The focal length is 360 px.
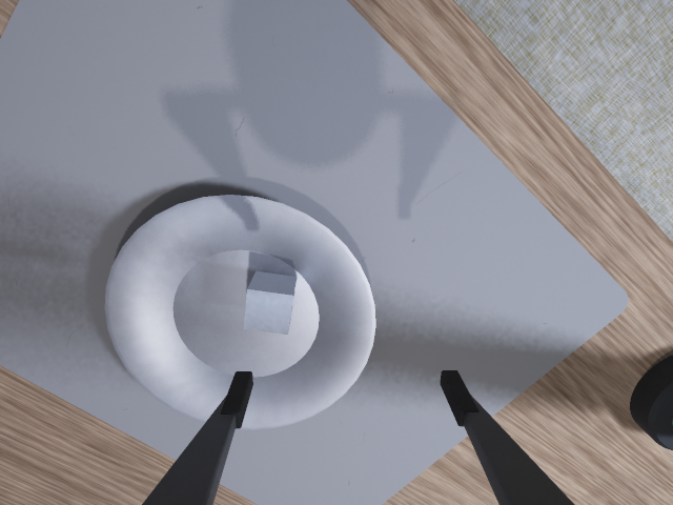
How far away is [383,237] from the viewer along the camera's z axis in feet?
0.803

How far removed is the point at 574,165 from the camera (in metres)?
0.233

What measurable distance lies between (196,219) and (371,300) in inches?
4.93

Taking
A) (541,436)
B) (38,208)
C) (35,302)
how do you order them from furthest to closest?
(541,436) > (35,302) > (38,208)

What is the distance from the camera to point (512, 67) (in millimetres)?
212

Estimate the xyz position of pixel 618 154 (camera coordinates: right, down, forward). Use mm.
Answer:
(714, -248, 902)

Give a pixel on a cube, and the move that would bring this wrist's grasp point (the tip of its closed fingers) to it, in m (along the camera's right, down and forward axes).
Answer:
(269,302), offset (-0.047, -0.026, 0.061)

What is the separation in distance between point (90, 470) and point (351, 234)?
31.0cm

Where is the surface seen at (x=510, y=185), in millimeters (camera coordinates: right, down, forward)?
(115, -44, 235)

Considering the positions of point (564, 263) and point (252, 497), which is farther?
point (252, 497)

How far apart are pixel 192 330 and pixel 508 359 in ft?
0.799

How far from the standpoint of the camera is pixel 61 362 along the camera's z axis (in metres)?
0.272

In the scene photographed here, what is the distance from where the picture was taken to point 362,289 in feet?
0.789

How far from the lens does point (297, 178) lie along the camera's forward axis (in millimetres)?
230

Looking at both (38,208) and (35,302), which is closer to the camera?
(38,208)

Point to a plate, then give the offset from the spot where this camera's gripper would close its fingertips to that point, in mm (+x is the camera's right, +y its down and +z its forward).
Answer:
(202,306), offset (-101, -18, 92)

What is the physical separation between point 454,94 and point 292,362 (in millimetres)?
216

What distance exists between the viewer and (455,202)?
9.37 inches

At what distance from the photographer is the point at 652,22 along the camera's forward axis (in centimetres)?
80.4
